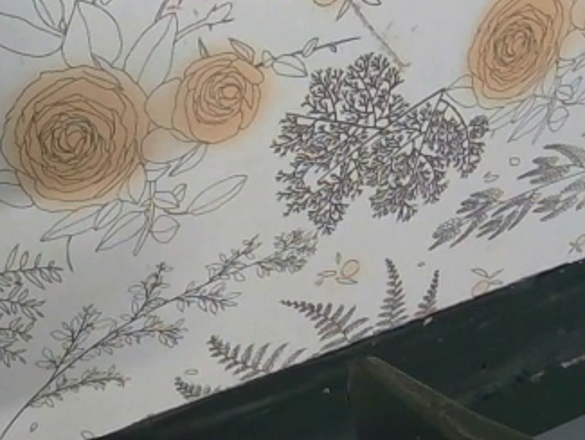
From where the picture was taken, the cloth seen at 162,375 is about 24.1 centimetres away.
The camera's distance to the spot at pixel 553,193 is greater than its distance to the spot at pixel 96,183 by 10.7 centimetres.
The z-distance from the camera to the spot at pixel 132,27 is 17.6 centimetres.
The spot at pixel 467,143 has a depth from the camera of 25.8 centimetres.
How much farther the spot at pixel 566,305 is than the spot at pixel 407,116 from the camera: 11.0 centimetres.
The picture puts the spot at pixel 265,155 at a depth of 21.7 centimetres.
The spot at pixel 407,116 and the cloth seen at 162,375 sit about 11.8 centimetres from each other.
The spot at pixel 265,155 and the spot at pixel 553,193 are 13.6 centimetres apart.
